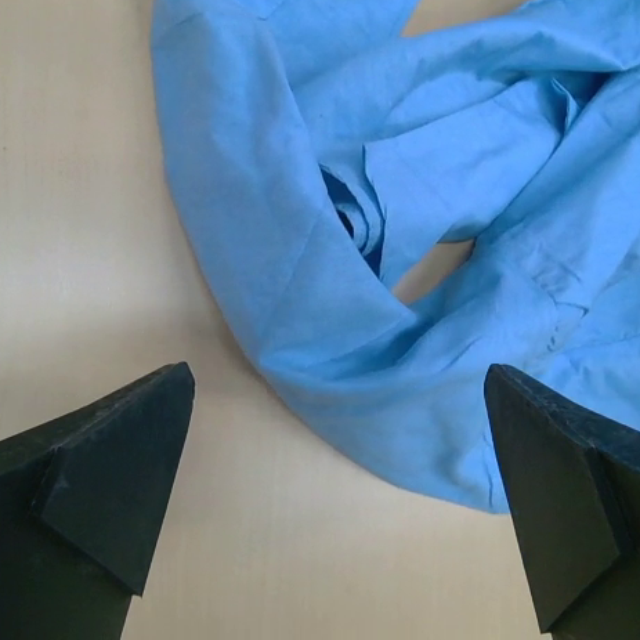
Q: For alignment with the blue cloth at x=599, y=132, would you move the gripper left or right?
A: Right.
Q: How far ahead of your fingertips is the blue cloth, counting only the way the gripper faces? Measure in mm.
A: 177 mm.
